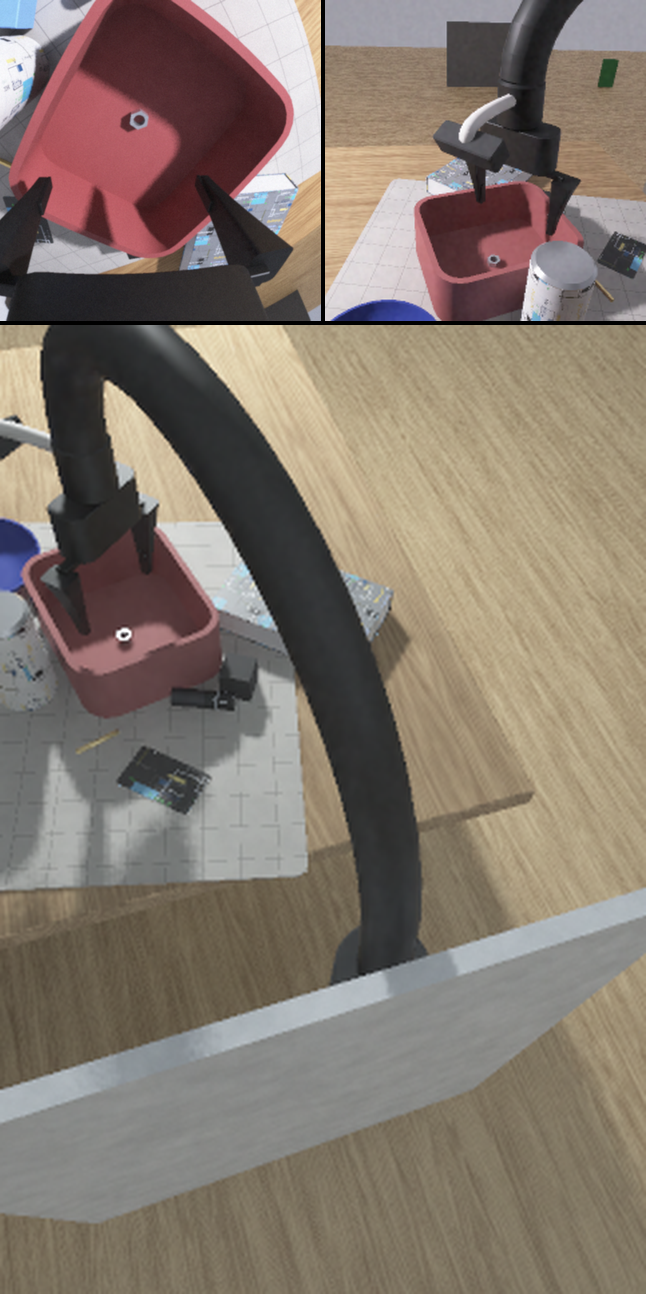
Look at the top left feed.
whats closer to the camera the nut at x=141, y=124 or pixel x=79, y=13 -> pixel x=79, y=13
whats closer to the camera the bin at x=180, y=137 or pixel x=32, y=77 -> pixel x=32, y=77
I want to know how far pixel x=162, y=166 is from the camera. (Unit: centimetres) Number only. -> 25.7
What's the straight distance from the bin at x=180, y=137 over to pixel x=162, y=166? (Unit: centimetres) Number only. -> 3.7
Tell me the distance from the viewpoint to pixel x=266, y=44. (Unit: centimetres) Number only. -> 20.8
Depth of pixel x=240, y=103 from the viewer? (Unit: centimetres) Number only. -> 23.3
